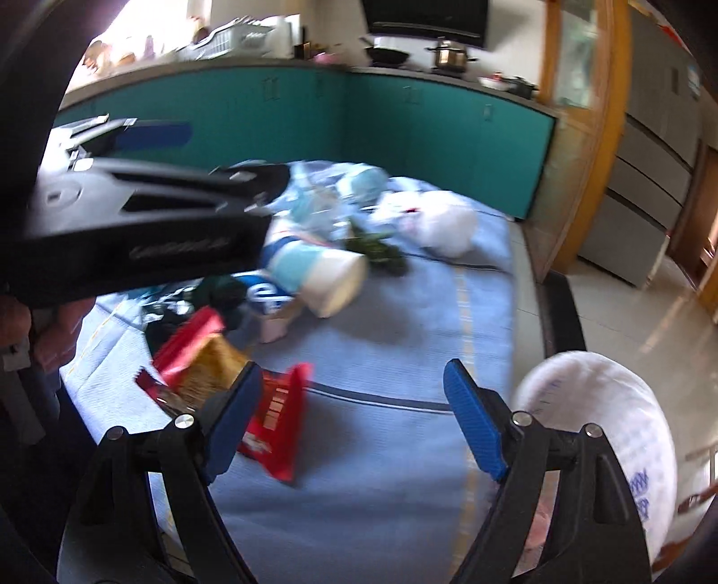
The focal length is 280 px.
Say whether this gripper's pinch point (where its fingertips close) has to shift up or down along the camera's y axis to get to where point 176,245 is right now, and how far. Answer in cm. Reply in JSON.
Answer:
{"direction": "up", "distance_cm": 4.9}

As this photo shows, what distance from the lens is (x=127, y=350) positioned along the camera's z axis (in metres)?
0.167

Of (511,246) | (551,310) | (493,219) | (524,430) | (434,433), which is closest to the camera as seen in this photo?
(524,430)

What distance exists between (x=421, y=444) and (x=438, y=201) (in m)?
0.212

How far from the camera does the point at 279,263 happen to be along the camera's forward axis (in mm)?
179

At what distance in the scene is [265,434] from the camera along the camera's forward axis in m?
0.122

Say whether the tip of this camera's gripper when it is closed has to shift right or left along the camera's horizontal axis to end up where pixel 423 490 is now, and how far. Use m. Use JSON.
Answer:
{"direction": "right", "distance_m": 0.037}

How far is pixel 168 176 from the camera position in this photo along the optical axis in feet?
0.206

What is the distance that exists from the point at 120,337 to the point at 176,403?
131 millimetres

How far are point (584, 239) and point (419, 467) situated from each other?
145.3cm

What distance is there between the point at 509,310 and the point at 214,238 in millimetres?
251

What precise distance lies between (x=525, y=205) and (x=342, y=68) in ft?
4.620

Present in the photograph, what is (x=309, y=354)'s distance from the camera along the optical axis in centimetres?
18.8

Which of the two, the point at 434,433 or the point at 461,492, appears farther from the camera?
the point at 434,433

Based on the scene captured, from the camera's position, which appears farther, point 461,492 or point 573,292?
point 573,292

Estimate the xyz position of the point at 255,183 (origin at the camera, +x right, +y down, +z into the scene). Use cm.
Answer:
(-3.9, -4.3, 9.8)

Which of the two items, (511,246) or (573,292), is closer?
(511,246)

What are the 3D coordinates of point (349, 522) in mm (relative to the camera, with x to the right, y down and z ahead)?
(-3, 119, 106)

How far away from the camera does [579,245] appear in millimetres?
1035

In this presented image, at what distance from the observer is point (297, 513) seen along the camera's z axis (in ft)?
0.351

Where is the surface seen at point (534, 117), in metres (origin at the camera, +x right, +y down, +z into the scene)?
(1.008, -0.983, 1.083)

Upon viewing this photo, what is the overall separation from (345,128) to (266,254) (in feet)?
5.700

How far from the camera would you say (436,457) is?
13.6 centimetres

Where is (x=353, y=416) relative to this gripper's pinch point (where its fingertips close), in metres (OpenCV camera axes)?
(-0.002, 0.039, 0.027)

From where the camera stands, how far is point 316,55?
46.36 inches

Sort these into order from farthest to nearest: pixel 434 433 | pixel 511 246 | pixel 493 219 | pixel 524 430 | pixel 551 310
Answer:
pixel 551 310, pixel 493 219, pixel 511 246, pixel 434 433, pixel 524 430

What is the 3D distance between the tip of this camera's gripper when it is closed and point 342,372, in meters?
0.054
